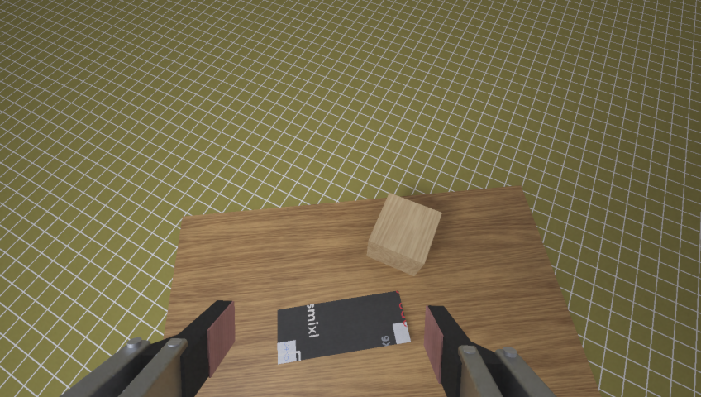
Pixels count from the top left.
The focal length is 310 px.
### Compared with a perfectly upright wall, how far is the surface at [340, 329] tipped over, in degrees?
80 degrees

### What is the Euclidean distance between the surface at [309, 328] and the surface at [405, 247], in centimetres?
12.7 centimeters

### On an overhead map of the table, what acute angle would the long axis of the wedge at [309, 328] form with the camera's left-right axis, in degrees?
9 degrees

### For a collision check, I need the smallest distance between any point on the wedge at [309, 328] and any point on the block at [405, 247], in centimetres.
2.1 centimeters

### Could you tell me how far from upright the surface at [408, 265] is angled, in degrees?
0 degrees

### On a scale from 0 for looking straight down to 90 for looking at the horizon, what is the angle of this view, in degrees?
26 degrees

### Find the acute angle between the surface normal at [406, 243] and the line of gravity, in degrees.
0 degrees

